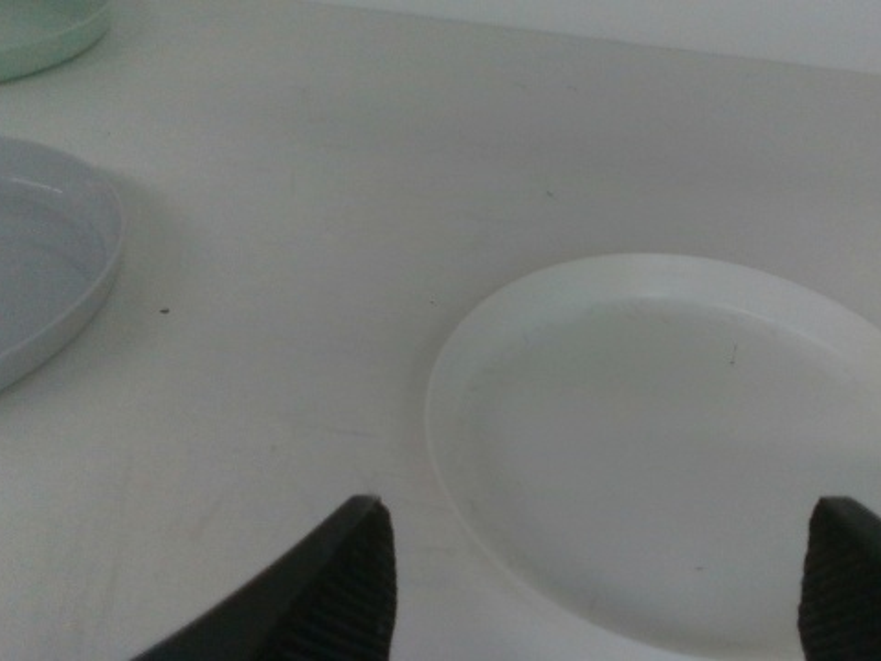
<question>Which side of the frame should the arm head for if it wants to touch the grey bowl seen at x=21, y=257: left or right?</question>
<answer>left</answer>
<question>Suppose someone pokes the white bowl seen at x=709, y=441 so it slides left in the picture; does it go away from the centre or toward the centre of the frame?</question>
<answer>toward the centre</answer>
